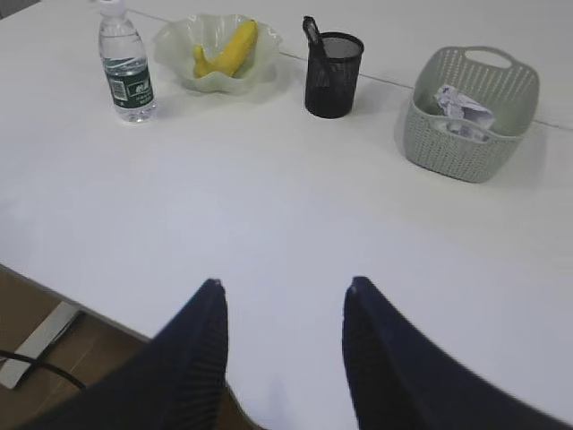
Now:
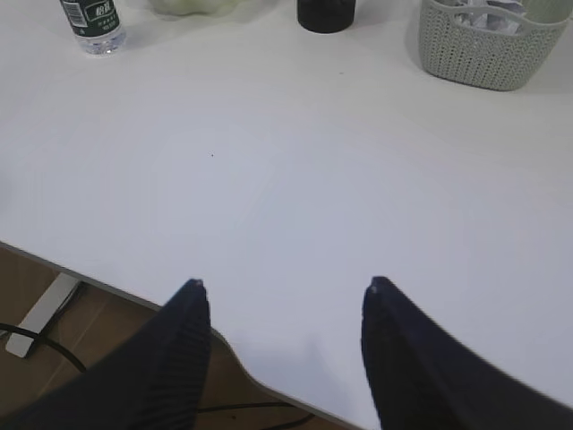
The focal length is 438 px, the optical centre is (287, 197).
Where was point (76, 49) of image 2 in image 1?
[114, 116]
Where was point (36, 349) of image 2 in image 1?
[30, 375]
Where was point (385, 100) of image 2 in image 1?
[374, 183]
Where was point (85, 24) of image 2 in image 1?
[126, 98]
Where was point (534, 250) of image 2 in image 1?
[487, 324]
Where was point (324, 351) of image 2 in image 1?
[310, 398]
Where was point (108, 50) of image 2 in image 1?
[141, 119]
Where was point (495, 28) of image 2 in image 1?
[466, 135]
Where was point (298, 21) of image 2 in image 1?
[305, 106]
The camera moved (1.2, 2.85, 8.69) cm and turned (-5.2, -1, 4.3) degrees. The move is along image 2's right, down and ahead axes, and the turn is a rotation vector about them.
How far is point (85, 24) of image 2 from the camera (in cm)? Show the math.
In image 1: (126, 98)
Lens distortion: small
Corrected for the turn = (126, 98) rotated by (5.2, 1, -4.3) degrees = (122, 68)
Shift in y = 68 - 24 = 44 px
Pixels from centre = 68 - 197 = -129 px
Depth = (focal length · move down - pixels from centre · move ahead) / shift = (438 · 2.85 - (-129) · 8.69) / 44 = (1248.3 - (-1121.01)) / 44 = 2369.31 / 44 = 53.8 cm
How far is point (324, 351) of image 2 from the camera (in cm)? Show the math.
In image 1: (310, 398)
Lens distortion: small
Corrected for the turn = (310, 398) rotated by (5.2, 1, -4.3) degrees = (330, 349)
Shift in x = 330 - 324 = 6 px, too small to triangulate
Estimated depth ≈ 32.6 cm
